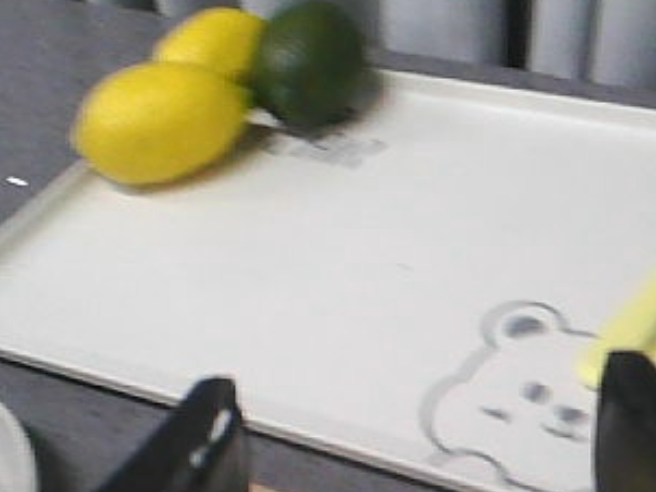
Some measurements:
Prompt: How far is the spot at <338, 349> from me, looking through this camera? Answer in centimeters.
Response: 47.5

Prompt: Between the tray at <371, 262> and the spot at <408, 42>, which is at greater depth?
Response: spot at <408, 42>

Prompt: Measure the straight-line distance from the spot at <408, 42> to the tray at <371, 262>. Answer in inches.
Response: 8.9

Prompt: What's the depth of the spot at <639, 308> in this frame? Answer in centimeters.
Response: 45.9

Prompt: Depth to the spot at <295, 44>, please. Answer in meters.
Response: 0.580

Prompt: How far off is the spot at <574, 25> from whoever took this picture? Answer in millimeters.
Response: 614

